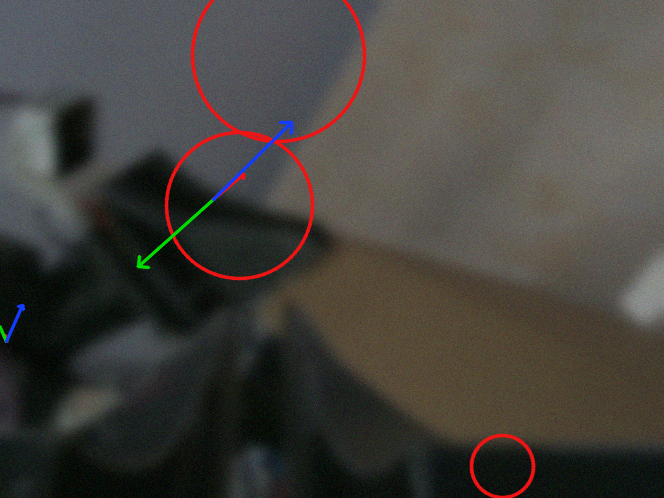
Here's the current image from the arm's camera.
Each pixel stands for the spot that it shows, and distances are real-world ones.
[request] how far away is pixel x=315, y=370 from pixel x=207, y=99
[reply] roughly 64.5 centimetres
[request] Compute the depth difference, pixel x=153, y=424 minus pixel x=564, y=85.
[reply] About -38.6 centimetres.
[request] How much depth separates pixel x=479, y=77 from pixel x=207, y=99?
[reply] Just about 17.0 centimetres.
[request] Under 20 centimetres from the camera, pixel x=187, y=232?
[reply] No
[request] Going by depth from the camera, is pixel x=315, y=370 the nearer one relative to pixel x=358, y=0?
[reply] Yes
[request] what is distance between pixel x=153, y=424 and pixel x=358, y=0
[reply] ~70.5 centimetres
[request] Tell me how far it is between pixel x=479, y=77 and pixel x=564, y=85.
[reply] Approximately 8.4 centimetres.
